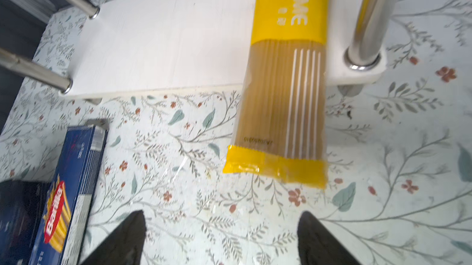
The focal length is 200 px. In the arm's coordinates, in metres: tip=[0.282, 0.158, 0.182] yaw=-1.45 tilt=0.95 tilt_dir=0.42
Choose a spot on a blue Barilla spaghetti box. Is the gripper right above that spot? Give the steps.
Blue Barilla spaghetti box: at (54, 261)
Spot straight below the gripper: (273, 211)
Gap right in the picture ≈ -0.316 m
Gap up in the picture ≈ -0.062 m
Picture right, in the arm's axes = (cos(yaw), sin(yaw)) = (cos(-1.45), sin(-1.45)) = (0.121, -0.993)
Picture up, in the arm's axes = (-sin(yaw), cos(yaw)) = (0.993, 0.121)
Move = gap right × picture right + gap up × picture up = -0.316 × (0.121, -0.993) + (-0.062) × (0.993, 0.121) = (-0.100, 0.306) m
Target = tip + move = (0.282, 0.158) + (-0.100, 0.306) = (0.182, 0.464) m
Distance to move = √((-0.100)² + 0.306²) = 0.322 m
Lined up (within 0.02 m)? 0.322 ≥ 0.02, so no
